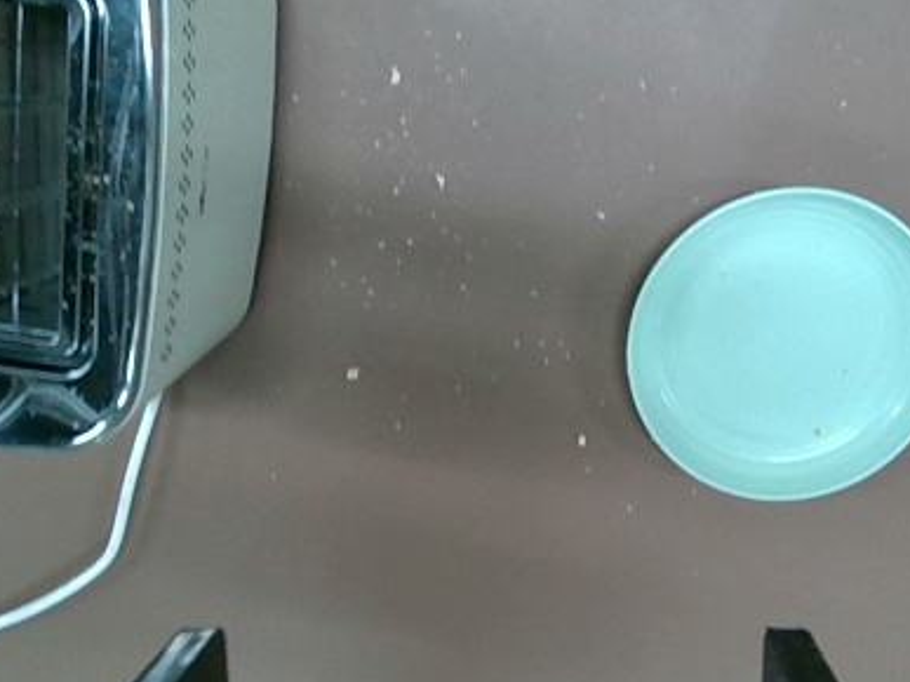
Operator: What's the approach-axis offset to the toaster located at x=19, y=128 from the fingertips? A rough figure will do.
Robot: 0.22 m
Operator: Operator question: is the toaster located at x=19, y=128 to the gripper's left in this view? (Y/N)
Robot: Y
